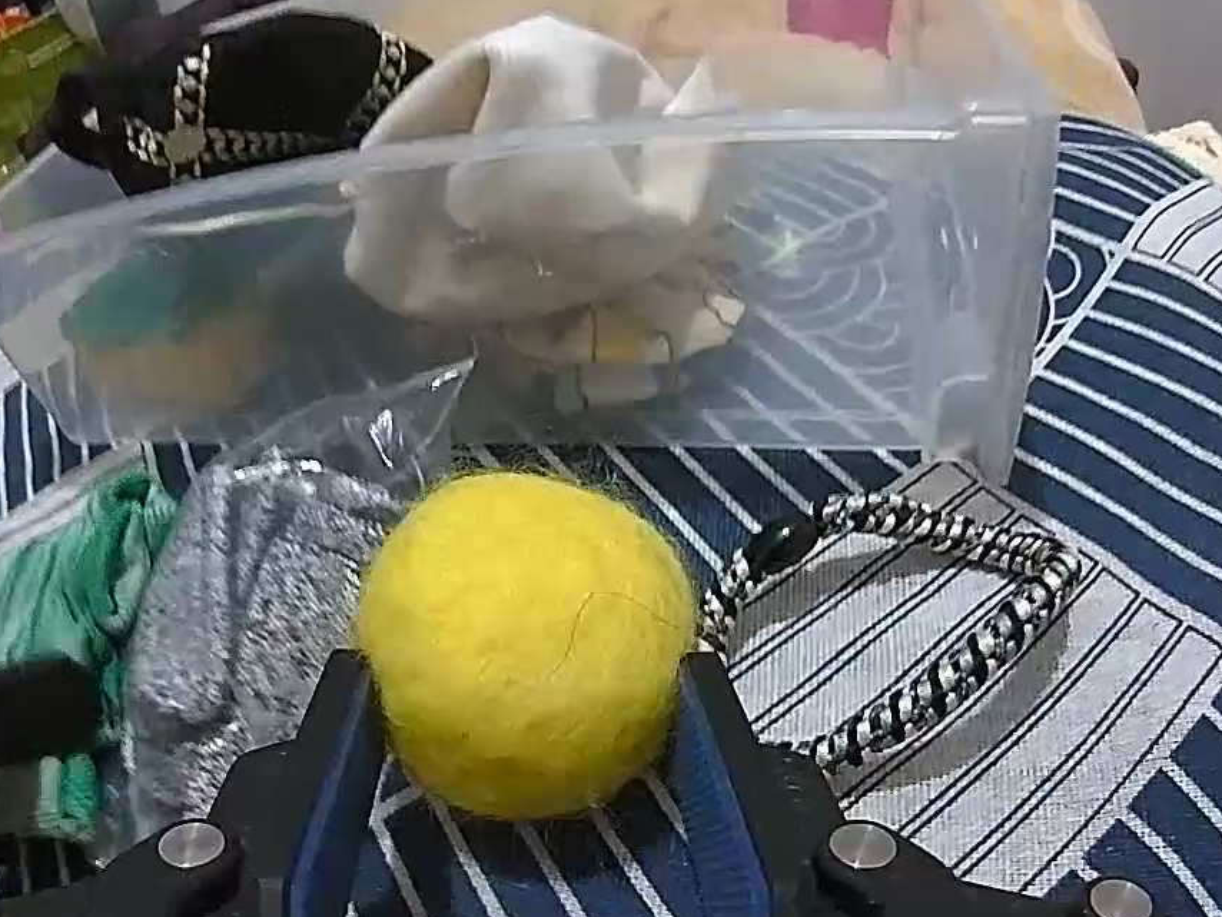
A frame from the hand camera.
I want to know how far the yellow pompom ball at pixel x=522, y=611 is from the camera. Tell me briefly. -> The yellow pompom ball at pixel x=522, y=611 has a depth from the camera of 10.7 centimeters.
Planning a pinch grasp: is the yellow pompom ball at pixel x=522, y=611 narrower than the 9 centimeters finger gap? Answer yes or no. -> Yes
